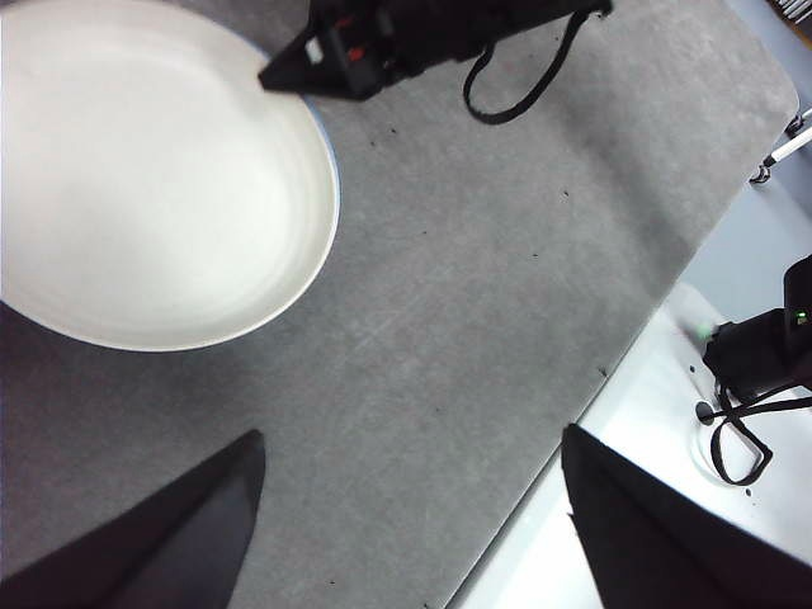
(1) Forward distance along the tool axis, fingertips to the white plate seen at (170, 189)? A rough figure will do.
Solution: 22cm
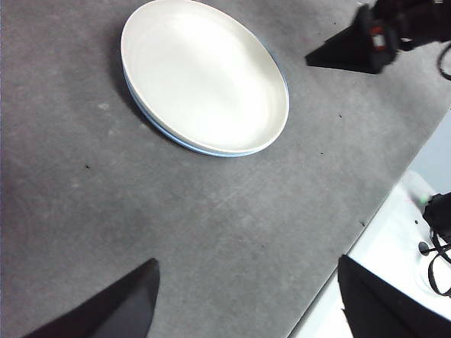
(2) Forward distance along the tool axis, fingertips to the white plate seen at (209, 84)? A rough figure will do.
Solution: 33cm
